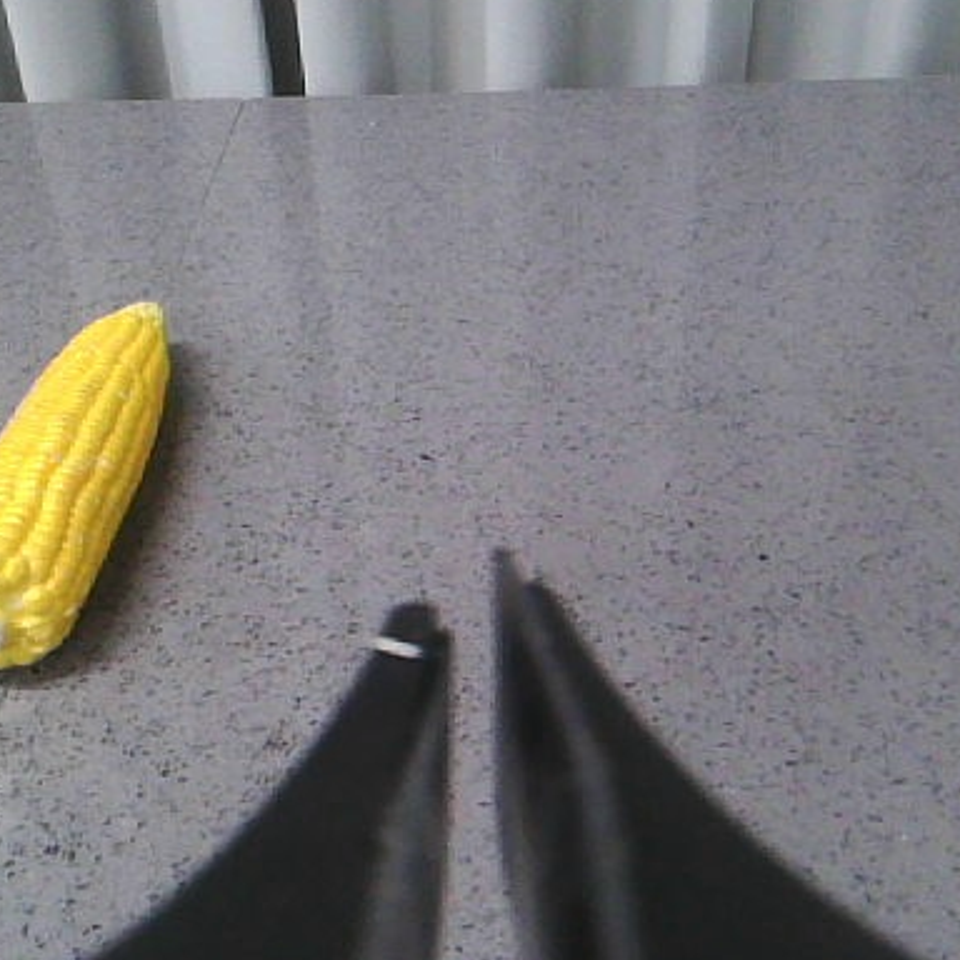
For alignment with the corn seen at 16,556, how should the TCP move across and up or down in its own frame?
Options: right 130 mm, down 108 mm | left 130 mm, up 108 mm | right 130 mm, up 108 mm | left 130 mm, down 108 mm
left 130 mm, down 108 mm
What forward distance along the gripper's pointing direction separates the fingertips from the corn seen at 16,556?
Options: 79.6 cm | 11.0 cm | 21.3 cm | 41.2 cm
21.3 cm
